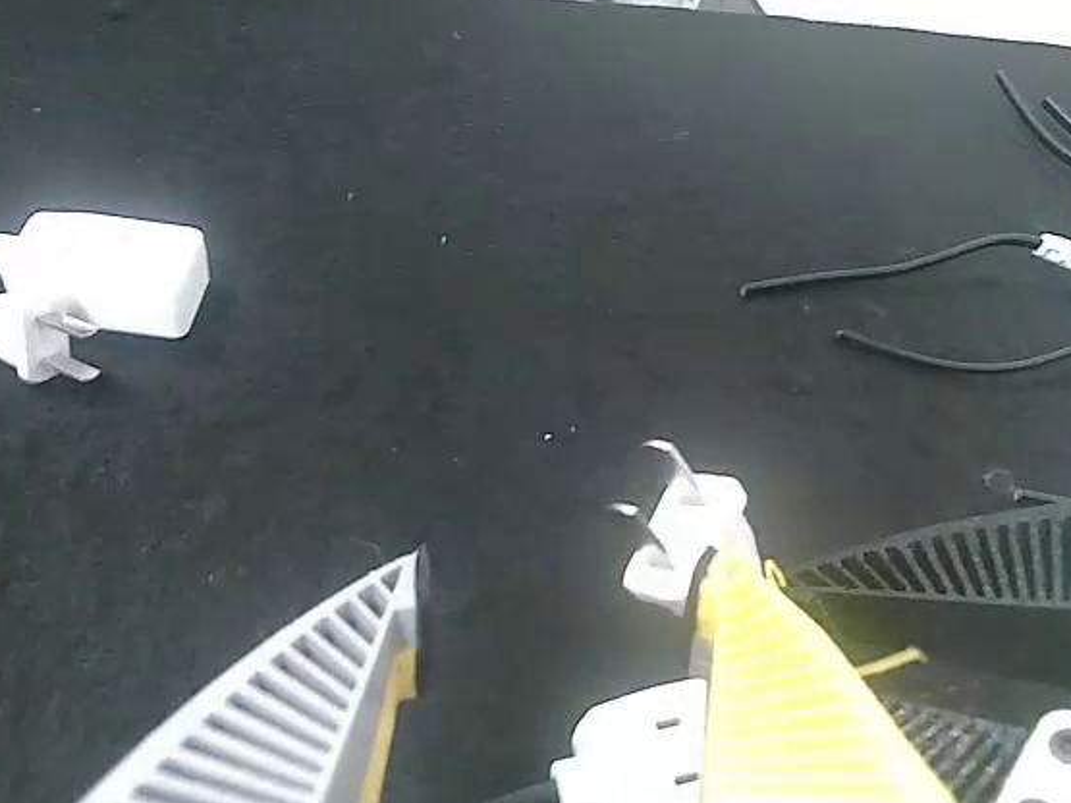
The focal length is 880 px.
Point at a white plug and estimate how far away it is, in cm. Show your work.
Location: (29, 340)
Endpoints: (1, 359), (23, 304)
Size in the image = sqrt((23 - 1)^2 + (359 - 304)^2) = 59 px
Real size: about 1.6 cm
Depth = focal length * real size / size in the image = 880 * 1.6 / 59 = 23.9 cm
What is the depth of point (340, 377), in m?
0.263
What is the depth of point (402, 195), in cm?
31.8
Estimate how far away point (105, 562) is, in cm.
21.5
